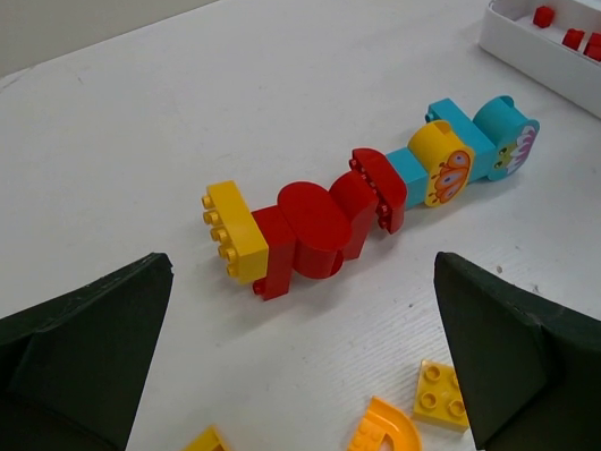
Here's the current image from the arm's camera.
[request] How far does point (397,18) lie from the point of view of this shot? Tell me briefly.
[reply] Depth: 504 millimeters.
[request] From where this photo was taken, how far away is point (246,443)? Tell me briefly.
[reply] About 271 millimeters from the camera.
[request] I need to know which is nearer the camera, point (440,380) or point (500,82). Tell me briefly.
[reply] Point (440,380), by the look of it.
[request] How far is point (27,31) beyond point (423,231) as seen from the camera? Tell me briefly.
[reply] Around 163 millimeters deeper.
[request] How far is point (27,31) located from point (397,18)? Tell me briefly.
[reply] Roughly 422 millimeters.
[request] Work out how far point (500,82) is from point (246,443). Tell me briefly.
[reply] 386 millimeters or so.
